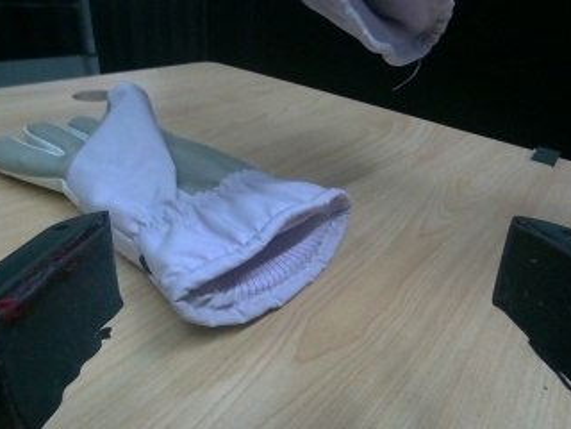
**Question:** How far back from the lens is the spot at pixel [470, 358]? Use meters. Return JSON.
**Answer:** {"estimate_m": 0.168}

**Question:** Estimate the distance between the camera and the spot at pixel [322, 360]. Use meters. Return JSON.
**Answer:** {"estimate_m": 0.159}

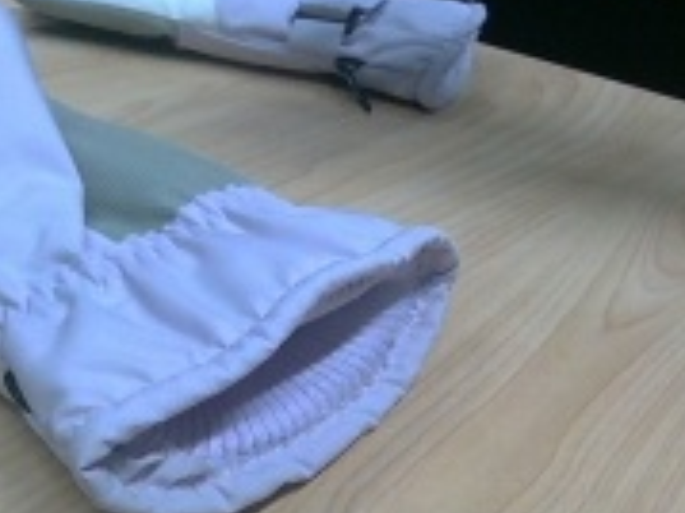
**Question:** How far back from the lens is the spot at pixel [285, 174]? Use meters. Return JSON.
**Answer:** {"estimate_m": 0.318}

**Question:** Estimate the distance between the camera and the spot at pixel [315, 277]. Use meters. Return JSON.
**Answer:** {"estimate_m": 0.176}

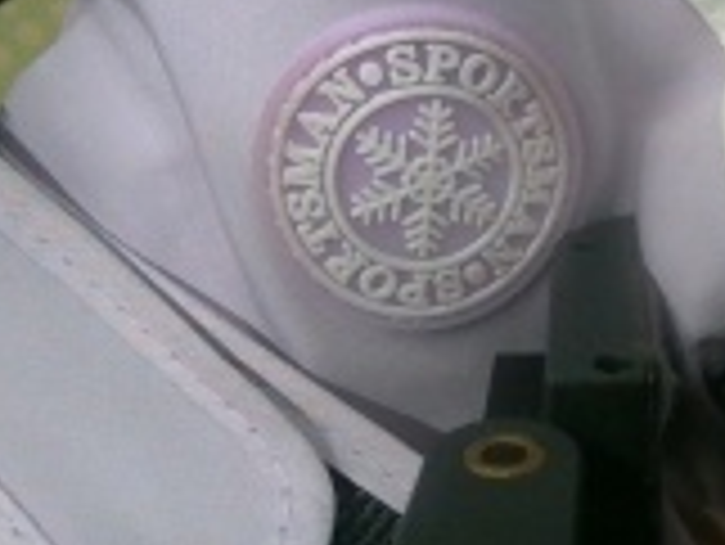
**Question:** How far back from the lens is the spot at pixel [574, 114]? Use meters. Return JSON.
**Answer:** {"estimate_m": 0.084}

**Question:** Estimate the distance between the camera and the spot at pixel [92, 132]. Use meters. Return JSON.
**Answer:** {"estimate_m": 0.095}

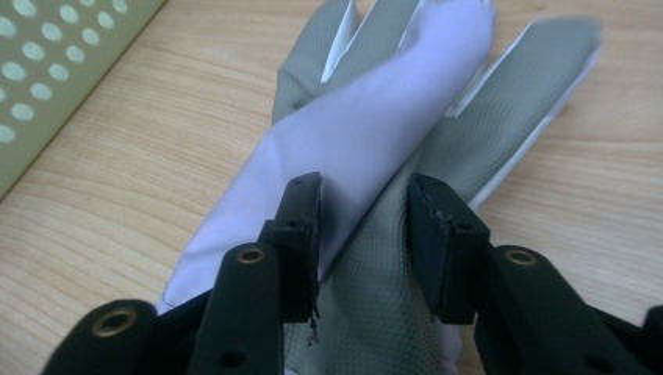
**Question:** How far back from the lens is the spot at pixel [474, 311]? Use meters. Return JSON.
**Answer:** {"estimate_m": 0.076}

**Question:** Estimate the distance between the camera and the spot at pixel [30, 78]. Use meters. Return JSON.
**Answer:** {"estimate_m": 0.185}

